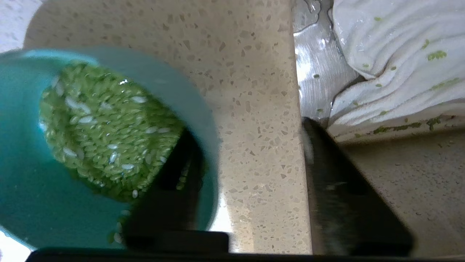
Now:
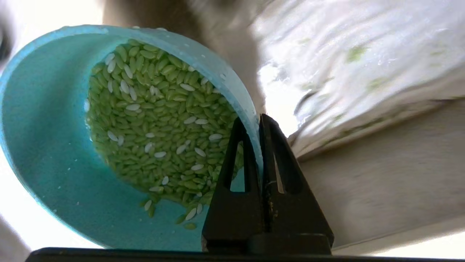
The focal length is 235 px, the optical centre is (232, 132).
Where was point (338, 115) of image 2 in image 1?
[385, 110]
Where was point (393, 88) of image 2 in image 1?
[446, 94]
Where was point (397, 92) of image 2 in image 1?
[447, 99]
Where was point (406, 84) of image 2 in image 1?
[459, 92]
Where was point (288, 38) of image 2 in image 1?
[362, 6]
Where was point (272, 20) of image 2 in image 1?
out of view
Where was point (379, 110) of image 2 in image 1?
[423, 114]
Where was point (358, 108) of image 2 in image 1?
[406, 108]
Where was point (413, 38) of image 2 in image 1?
out of view
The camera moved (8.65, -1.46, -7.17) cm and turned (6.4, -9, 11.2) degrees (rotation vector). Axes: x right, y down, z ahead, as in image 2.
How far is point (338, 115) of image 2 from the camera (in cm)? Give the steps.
In image 1: (385, 110)
Lens distortion: small
Corrected for the turn = (385, 110) rotated by (-6.4, 9, -11.2) degrees = (436, 99)
Shift in x = 436 - 338 = 98 px
Pixels from centre = 436 - 232 = 204 px
Depth = (focal length * move right - pixels from centre * move ahead) / shift = (235 * 8.65 - 204 * (-7.17)) / 98 = (2032.75 - (-1462.68)) / 98 = 3495.43 / 98 = 35.7 cm
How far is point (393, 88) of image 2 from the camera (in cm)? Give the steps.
In image 1: (446, 94)
Lens distortion: small
Corrected for the turn = (446, 94) rotated by (-6.4, 9, -11.2) degrees = (507, 66)
Shift in x = 507 - 393 = 114 px
Pixels from centre = 507 - 232 = 275 px
Depth = (focal length * move right - pixels from centre * move ahead) / shift = (235 * 8.65 - 275 * (-7.17)) / 114 = (2032.75 - (-1971.75)) / 114 = 4004.5 / 114 = 35.1 cm
